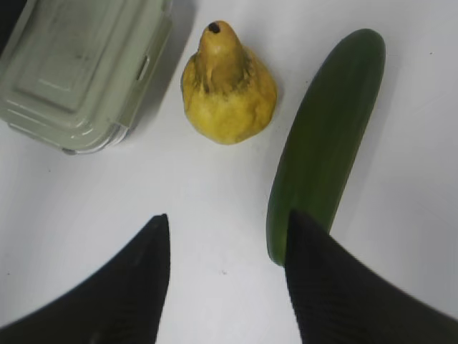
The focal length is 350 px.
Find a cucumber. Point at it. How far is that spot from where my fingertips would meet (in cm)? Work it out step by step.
Where the fingertips would meet: pixel (227, 232), depth ~ 12.1 cm
Cucumber: pixel (329, 137), depth ~ 23.6 cm
Ahead = object depth - fingertip depth = 23.6 - 12.1 = 11.5 cm
Right of the fingertips ~ 6.8 cm
Down from the fingertips ~ -4.0 cm
Straight-line distance = sqrt(ahead**2 + right**2 + down**2) = sqrt(11.5**2 + 6.8**2 + (-4.0)**2) = 13.9 cm
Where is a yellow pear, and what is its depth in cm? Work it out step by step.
Pixel: (229, 94)
Opposite edges: (194, 56), (260, 131)
Size in pixels = sqrt((260 - 194)**2 + (131 - 56)**2) = 100 px
True size ~ 6.9 cm
Depth = focal length * true size / size in pixels = 350 * 6.9 / 100 = 24.1 cm
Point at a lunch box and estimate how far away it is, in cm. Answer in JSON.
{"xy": [79, 64], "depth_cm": 25.1}
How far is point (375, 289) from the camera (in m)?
0.073
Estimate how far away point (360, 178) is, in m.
0.268
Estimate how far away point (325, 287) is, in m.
0.080
